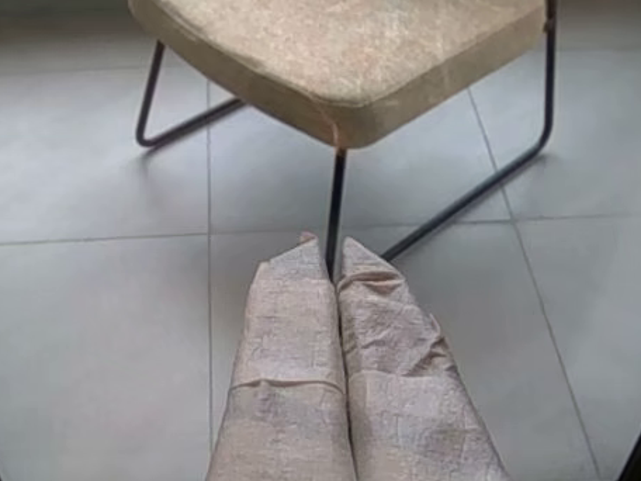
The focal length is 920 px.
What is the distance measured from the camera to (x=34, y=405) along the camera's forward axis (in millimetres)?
1258

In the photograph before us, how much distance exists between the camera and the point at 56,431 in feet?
4.032

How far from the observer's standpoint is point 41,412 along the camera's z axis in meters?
1.250

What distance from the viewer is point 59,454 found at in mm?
1203

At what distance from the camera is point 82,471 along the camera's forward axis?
3.881 feet

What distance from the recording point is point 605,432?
48.82 inches

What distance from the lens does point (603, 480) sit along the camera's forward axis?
1189 mm
